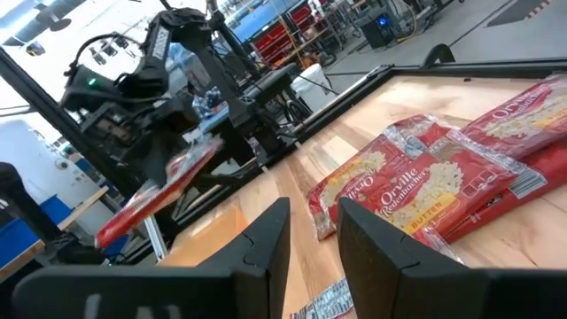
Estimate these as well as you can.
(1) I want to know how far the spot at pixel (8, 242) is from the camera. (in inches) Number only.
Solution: 89.7
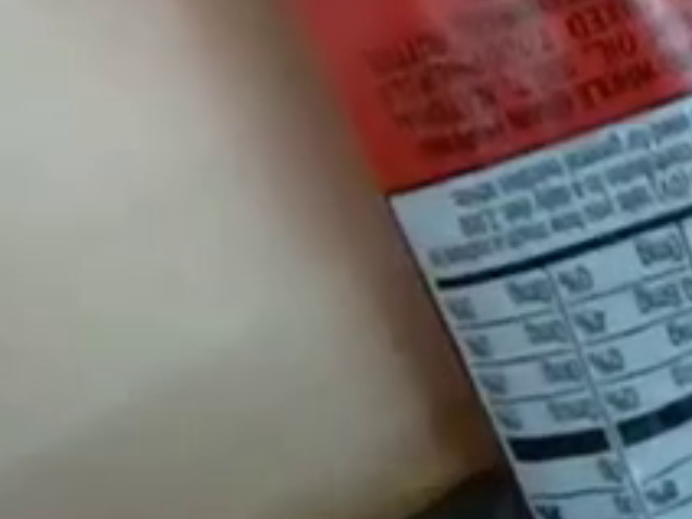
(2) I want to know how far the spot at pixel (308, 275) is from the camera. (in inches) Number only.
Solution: 4.1
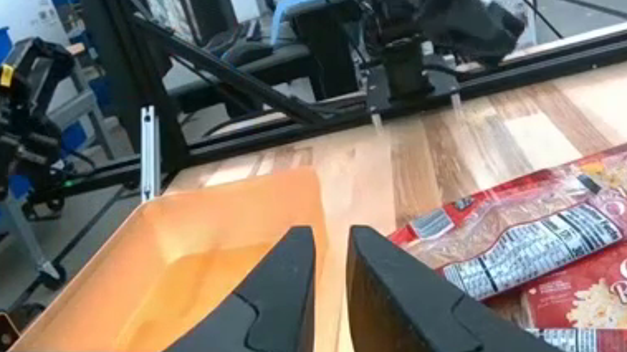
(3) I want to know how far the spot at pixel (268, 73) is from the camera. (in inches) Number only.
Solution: 52.0
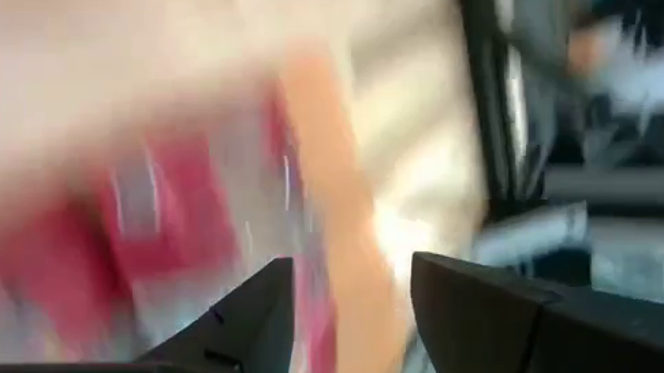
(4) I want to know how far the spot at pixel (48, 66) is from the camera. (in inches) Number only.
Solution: 7.0
